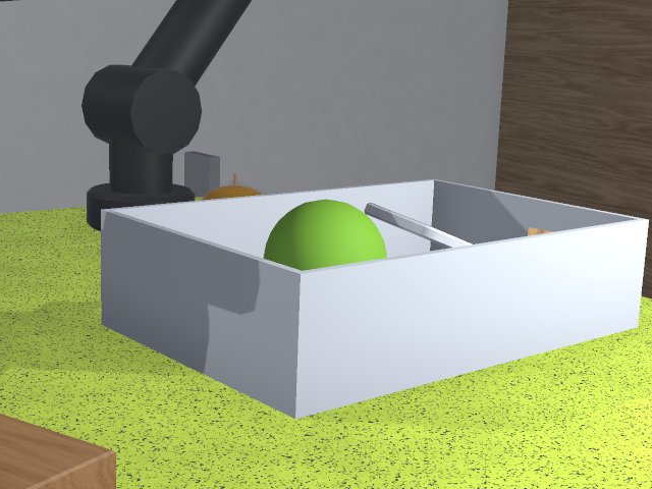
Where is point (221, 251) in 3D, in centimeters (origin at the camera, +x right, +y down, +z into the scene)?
(-5.6, 0.4, 56.7)

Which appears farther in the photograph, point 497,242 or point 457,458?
point 497,242

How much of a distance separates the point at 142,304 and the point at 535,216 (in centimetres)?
30.3

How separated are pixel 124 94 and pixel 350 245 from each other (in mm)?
365

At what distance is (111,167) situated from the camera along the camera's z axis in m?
0.98

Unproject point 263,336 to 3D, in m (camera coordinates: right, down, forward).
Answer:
(-0.032, 0.048, 0.546)

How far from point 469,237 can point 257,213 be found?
0.18 meters

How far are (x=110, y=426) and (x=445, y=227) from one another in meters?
0.40

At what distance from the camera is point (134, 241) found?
63.7 cm

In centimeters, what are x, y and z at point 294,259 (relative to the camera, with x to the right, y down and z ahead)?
(-1.9, 0.9, 65.4)

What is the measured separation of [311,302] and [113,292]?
7.38 inches

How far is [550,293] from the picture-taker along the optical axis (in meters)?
0.65

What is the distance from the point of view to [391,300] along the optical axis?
56.2cm

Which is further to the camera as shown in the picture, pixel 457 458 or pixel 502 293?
pixel 502 293

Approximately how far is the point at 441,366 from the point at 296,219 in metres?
0.14

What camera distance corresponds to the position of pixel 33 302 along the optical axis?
727mm

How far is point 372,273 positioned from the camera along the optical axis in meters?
0.55

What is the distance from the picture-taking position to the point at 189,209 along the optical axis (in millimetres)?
703

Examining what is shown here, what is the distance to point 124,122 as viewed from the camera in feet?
3.08

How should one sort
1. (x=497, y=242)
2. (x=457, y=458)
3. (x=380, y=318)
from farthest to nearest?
(x=497, y=242)
(x=380, y=318)
(x=457, y=458)

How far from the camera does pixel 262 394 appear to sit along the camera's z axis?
552 millimetres

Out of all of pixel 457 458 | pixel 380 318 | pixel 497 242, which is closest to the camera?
pixel 457 458
